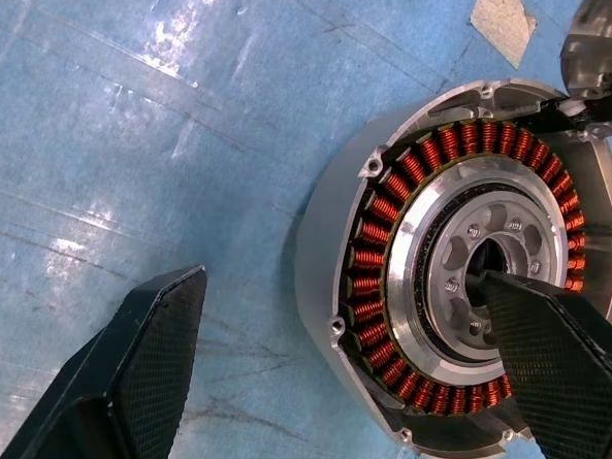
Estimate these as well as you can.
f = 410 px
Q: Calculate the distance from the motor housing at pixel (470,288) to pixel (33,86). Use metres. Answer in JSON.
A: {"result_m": 0.116}
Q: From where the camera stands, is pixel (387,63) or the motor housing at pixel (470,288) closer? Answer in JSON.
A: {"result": "motor housing at pixel (470,288)"}
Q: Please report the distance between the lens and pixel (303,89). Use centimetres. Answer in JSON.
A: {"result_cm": 11.7}
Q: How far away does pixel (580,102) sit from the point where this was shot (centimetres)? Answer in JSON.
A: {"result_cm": 9.8}
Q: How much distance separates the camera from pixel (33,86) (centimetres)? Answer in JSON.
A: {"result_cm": 9.2}
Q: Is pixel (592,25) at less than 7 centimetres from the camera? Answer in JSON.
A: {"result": false}
